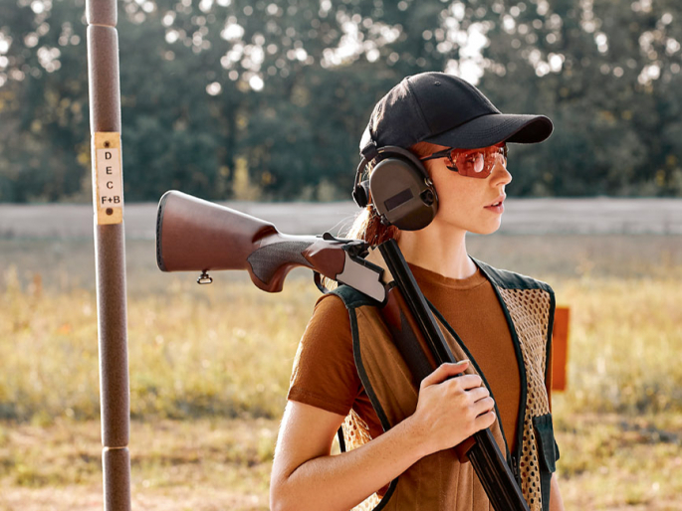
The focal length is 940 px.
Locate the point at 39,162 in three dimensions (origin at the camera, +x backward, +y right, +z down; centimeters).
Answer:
(-3113, -986, -304)

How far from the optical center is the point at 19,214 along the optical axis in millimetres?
26659

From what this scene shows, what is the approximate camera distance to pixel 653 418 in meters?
6.86

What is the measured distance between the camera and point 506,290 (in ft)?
5.41

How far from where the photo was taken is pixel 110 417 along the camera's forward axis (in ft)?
7.87

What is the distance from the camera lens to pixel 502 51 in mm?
26509

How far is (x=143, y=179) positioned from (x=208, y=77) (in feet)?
12.1

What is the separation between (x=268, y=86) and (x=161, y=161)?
393 cm

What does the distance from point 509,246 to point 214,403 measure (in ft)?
37.2

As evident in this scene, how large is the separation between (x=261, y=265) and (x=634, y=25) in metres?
29.1

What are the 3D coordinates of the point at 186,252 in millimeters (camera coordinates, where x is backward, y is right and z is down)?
(-1688, -275, -6)

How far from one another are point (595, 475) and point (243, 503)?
216 cm

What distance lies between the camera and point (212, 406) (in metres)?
7.44

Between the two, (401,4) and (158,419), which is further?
(401,4)

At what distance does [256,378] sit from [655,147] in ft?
76.9

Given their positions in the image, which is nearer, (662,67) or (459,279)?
(459,279)

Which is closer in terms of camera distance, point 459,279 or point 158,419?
point 459,279

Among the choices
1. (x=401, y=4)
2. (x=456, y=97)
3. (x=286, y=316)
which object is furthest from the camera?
(x=401, y=4)

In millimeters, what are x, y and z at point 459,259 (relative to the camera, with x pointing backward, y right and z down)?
(-1598, 202, 8)

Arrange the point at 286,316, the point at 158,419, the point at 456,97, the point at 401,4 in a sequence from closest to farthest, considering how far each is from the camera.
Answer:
the point at 456,97 < the point at 158,419 < the point at 286,316 < the point at 401,4

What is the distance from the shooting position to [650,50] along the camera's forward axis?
93.7 feet

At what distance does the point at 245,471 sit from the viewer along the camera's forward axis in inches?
234

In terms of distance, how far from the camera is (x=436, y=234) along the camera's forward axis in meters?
1.57
